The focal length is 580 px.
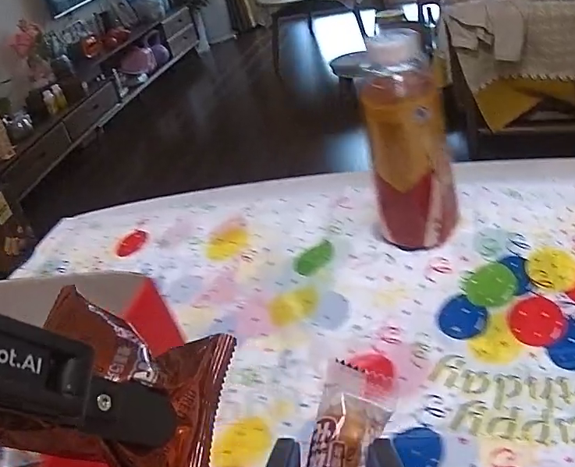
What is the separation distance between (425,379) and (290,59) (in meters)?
3.604

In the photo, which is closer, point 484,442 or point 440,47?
point 484,442

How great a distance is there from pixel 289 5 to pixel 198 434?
11.242ft

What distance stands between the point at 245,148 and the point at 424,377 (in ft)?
7.886

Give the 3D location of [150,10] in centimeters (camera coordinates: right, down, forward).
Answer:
(-99.7, -163.2, 393.5)

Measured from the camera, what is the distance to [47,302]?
42.3cm

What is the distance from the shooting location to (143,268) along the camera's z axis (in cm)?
59.0

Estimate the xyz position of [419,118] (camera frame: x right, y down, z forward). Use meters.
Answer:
(0.100, -0.090, 0.438)

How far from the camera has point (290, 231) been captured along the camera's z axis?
57.5 centimetres

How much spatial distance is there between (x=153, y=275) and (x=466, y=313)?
12.24 inches

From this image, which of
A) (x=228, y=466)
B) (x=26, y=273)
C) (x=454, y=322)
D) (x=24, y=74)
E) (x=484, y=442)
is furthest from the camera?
(x=24, y=74)

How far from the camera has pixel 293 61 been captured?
3.716 m

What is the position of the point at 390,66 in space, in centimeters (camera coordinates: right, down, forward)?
(7.7, -13.0, 43.2)

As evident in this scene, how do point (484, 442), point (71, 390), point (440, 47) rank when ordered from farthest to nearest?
point (440, 47) → point (484, 442) → point (71, 390)

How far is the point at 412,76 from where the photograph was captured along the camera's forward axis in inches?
16.90

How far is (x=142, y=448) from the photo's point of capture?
182 mm

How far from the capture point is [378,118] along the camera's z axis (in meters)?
0.451

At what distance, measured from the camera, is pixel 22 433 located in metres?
0.188

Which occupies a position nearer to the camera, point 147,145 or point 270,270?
point 270,270

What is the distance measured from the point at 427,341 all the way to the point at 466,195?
19.9 cm

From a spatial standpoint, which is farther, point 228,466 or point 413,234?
point 413,234

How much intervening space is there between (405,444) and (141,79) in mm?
3636

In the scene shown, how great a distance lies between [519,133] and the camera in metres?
1.955
